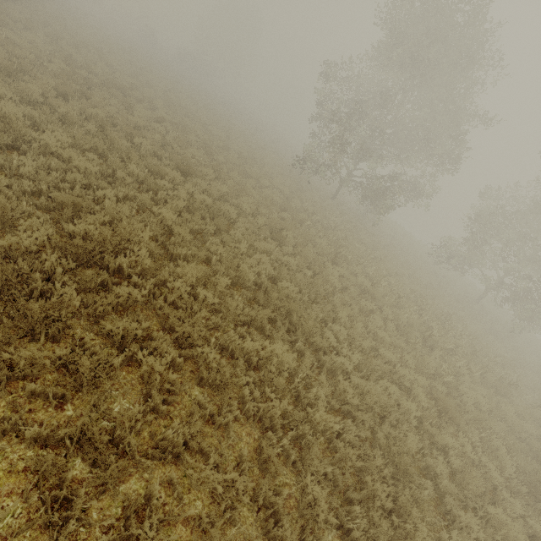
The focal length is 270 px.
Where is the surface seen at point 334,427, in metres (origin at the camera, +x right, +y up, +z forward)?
(1.10, -2.71, 4.67)

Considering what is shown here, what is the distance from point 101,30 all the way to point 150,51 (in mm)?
9333

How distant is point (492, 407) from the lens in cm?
882

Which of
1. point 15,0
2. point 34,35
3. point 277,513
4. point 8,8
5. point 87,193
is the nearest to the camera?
point 277,513

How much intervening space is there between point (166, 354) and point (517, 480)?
9.46m

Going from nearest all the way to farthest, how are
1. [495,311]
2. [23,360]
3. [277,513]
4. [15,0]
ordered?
[23,360] → [277,513] → [15,0] → [495,311]

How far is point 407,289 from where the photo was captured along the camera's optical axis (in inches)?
547

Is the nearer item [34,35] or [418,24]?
[34,35]

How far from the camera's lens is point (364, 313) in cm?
1025

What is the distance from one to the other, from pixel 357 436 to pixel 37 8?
3000cm

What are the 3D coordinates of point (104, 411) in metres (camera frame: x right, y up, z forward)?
(-2.02, -1.72, 3.30)

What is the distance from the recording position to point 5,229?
16.1 ft

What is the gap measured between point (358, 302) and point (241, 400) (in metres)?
6.44

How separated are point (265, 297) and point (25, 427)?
459 cm

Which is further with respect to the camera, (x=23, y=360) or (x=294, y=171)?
(x=294, y=171)

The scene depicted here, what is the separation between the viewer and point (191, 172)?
34.0 ft

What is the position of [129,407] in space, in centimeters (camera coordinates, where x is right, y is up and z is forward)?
(-186, -182, 358)

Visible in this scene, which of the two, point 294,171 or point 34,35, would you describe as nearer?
point 34,35

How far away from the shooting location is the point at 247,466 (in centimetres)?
383

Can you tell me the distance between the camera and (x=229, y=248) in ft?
26.5

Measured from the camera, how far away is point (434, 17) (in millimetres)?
15773

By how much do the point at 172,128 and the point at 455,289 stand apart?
24.0 m
